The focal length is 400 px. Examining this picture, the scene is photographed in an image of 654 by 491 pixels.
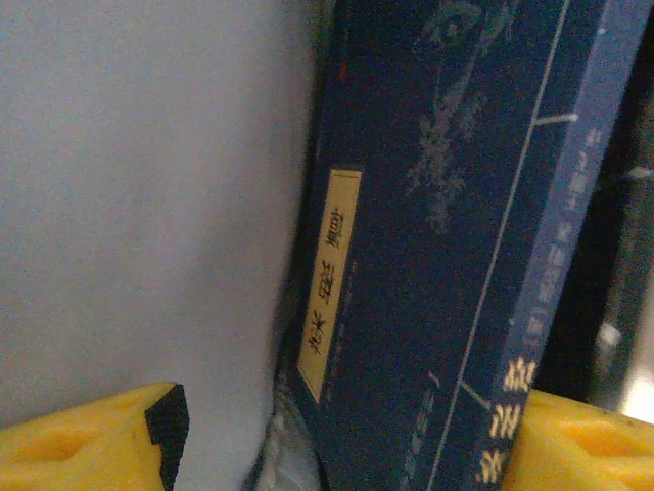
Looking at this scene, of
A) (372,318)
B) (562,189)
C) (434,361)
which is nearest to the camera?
(562,189)

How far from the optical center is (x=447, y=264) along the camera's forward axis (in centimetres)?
8.0

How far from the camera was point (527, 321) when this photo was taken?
0.212ft

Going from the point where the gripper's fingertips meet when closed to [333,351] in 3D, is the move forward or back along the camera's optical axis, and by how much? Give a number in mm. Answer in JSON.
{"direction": "forward", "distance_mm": 31}

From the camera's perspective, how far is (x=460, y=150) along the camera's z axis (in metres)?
0.079

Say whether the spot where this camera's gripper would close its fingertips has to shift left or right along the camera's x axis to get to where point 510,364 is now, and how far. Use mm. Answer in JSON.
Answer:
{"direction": "right", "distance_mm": 30}

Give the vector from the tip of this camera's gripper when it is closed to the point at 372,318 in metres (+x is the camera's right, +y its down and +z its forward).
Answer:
(0.011, -0.017, 0.011)

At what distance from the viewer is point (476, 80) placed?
7.5cm

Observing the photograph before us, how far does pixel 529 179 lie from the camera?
0.064 meters

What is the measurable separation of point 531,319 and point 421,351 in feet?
0.087

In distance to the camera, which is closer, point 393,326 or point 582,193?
point 582,193

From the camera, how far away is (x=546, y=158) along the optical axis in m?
0.061

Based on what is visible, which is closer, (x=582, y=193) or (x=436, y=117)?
(x=582, y=193)

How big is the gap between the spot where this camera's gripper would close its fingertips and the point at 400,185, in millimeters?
54

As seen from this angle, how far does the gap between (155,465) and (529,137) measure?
91mm

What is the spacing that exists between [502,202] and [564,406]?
0.041 m

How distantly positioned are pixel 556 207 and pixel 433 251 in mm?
27

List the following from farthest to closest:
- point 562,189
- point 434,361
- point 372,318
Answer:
point 372,318
point 434,361
point 562,189

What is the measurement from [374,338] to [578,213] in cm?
5.7

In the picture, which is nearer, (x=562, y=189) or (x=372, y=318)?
(x=562, y=189)

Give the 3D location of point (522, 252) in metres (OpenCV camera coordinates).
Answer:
(0.031, 0.000, 0.064)

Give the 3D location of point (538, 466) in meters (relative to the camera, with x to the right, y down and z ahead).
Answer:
(0.035, 0.036, 0.066)

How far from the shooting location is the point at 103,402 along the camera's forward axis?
7.9cm

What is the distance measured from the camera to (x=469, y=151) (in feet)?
0.250

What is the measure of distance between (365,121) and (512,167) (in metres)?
0.056

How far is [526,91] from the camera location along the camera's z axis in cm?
6.5

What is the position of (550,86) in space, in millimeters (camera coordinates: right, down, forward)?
(34, -25, 61)
